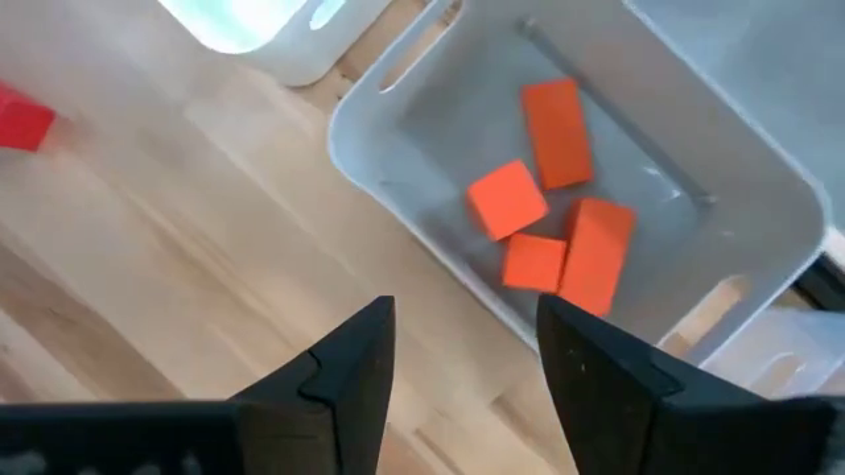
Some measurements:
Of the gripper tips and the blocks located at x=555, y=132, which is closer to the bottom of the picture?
the gripper tips
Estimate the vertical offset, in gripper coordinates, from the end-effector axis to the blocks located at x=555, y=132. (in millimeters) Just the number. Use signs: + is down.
-27
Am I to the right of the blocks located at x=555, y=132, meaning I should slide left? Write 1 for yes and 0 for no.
0
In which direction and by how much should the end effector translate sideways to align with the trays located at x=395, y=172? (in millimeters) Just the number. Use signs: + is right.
-32
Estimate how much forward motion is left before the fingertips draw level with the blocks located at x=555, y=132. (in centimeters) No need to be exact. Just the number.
16
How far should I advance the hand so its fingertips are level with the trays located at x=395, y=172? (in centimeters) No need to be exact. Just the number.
17
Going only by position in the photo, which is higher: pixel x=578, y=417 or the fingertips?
the fingertips
